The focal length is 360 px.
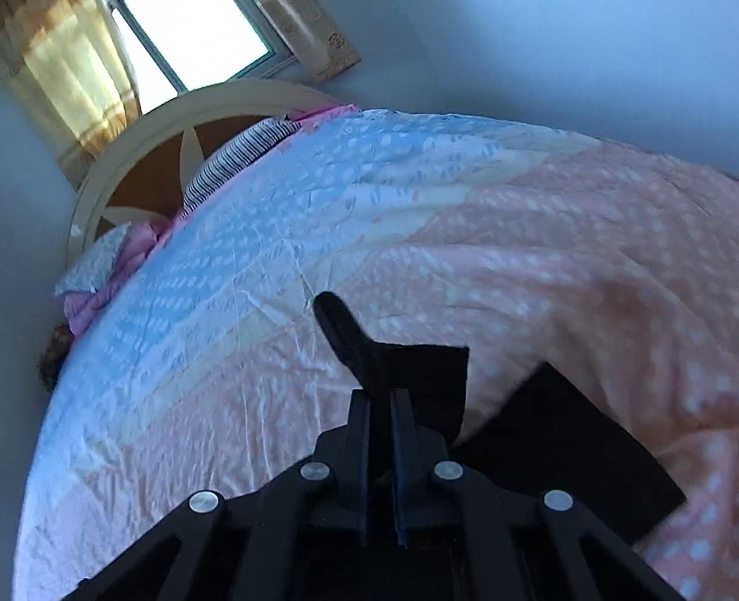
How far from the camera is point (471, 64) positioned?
1.46 m

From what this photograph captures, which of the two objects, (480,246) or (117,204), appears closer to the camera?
(480,246)

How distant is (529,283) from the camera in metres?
0.26

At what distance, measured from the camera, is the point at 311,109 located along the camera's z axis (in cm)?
157.8

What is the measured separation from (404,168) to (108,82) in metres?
1.76

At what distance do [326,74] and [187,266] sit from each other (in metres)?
1.26

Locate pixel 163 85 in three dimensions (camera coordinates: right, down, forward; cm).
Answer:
(-107.0, -111.8, 140.4)

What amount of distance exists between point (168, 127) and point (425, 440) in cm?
187.8

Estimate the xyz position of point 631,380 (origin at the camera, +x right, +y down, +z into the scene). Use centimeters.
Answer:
(14.8, 4.5, 16.1)

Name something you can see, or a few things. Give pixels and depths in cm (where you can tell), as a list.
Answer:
- black pants (423, 376)
- quilt (575, 265): 24.1 cm

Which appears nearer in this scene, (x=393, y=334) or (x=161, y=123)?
(x=393, y=334)

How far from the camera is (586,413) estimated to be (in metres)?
0.16

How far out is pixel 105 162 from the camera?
1.36 metres

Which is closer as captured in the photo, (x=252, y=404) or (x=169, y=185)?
(x=252, y=404)

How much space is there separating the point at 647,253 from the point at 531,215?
12.3cm

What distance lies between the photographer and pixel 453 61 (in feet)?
5.10

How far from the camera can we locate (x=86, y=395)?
0.69 metres

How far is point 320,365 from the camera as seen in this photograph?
12.87 inches
